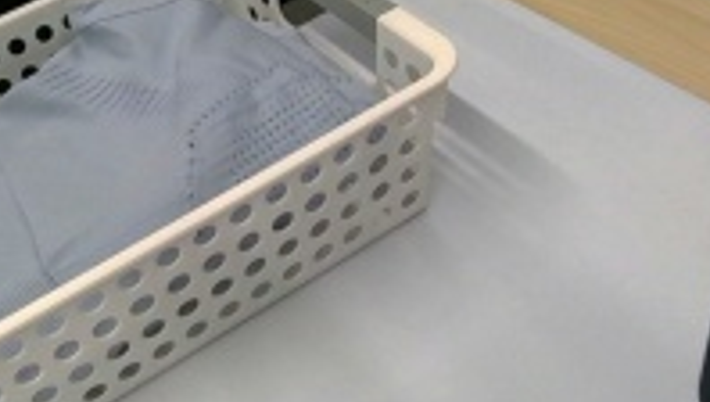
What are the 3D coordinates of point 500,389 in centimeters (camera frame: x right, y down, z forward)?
(4.8, 6.4, 27.7)

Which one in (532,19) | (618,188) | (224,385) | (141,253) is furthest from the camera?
(532,19)

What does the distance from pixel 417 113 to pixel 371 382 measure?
97mm

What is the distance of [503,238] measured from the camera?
320 millimetres

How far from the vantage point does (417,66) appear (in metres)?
0.292

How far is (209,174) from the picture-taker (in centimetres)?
25.8

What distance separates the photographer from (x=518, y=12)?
16.54 inches

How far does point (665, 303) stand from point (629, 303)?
0.46 inches

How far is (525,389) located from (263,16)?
220 mm

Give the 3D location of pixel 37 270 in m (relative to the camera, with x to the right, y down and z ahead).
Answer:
(-0.104, 0.023, 0.246)

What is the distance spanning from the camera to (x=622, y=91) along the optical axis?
371 mm

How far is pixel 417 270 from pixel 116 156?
12.6 cm

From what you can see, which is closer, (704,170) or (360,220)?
(360,220)

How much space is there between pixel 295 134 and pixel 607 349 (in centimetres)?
13.0

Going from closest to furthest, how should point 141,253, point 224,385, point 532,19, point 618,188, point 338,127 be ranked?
point 141,253 < point 338,127 < point 224,385 < point 618,188 < point 532,19

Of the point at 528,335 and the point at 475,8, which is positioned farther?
the point at 475,8

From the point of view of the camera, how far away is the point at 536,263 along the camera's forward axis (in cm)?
31.1

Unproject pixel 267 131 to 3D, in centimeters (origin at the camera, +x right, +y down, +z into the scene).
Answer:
(-3.1, -2.5, 27.1)

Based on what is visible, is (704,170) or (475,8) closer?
(704,170)

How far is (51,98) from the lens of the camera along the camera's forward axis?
1.082 feet

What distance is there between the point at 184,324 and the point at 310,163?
75mm

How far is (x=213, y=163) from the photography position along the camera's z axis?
260 millimetres

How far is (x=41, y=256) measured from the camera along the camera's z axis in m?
0.250
